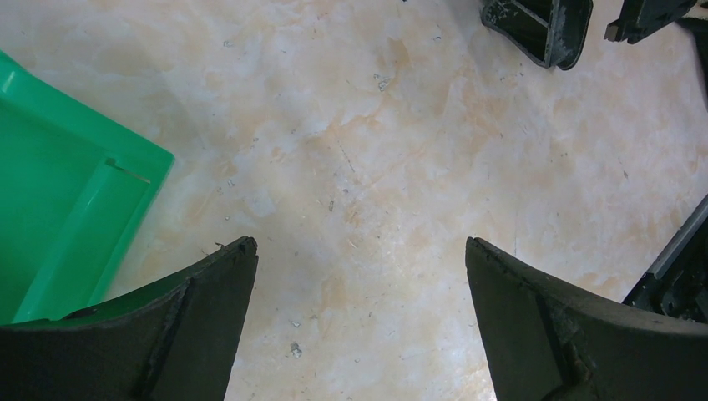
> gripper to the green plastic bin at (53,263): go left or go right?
left
